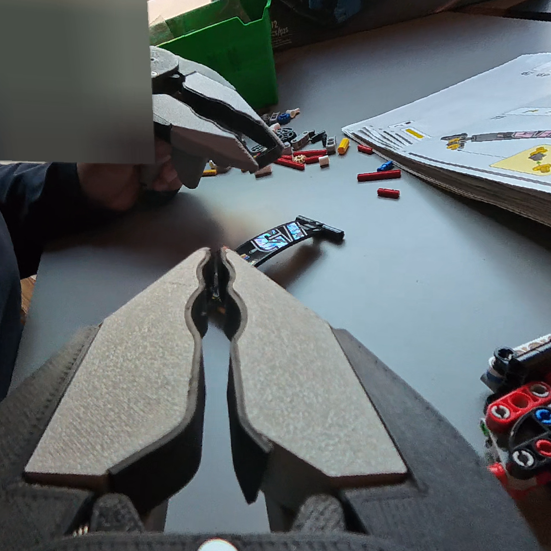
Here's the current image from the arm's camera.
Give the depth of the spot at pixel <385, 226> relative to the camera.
From the lens, the spot at pixel <385, 226> is about 282 millimeters away.
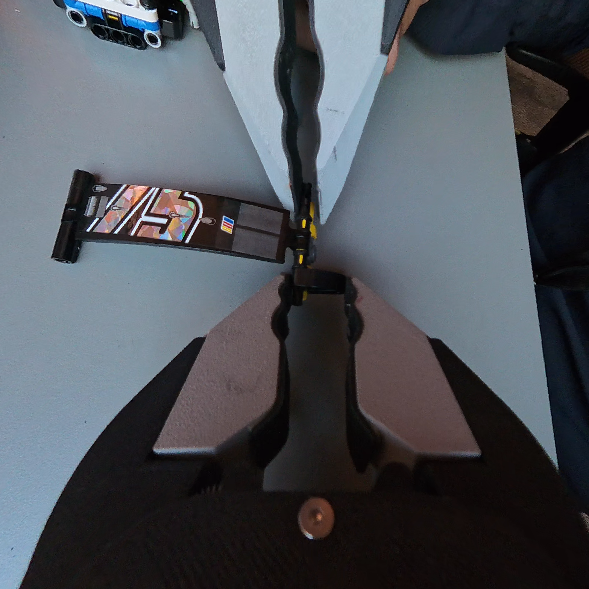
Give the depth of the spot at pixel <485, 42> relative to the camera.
From the lens, the spot at pixel <485, 42> is about 219 millimeters away.
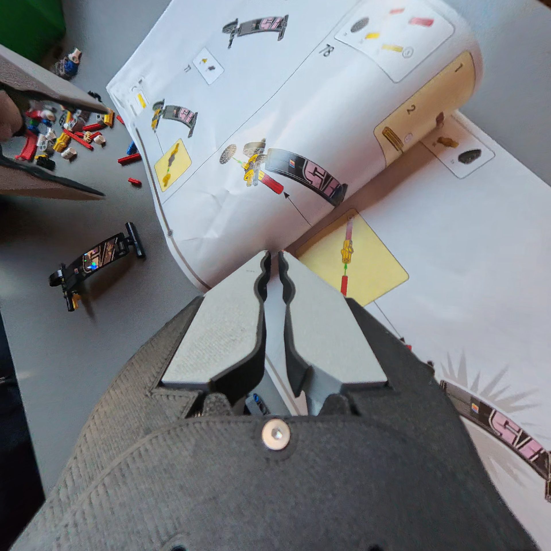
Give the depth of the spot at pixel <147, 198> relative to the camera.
From the lens, the spot at pixel <147, 198> is about 233 millimeters away.
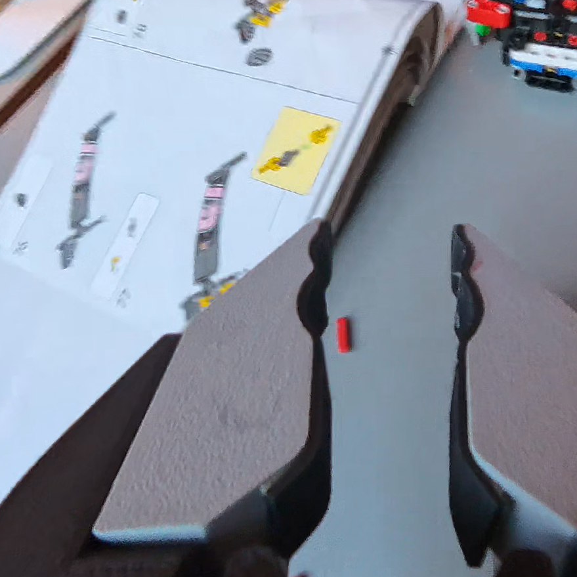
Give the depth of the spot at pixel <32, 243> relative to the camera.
From the lens, the spot at pixel <32, 243> is about 311 millimeters away.
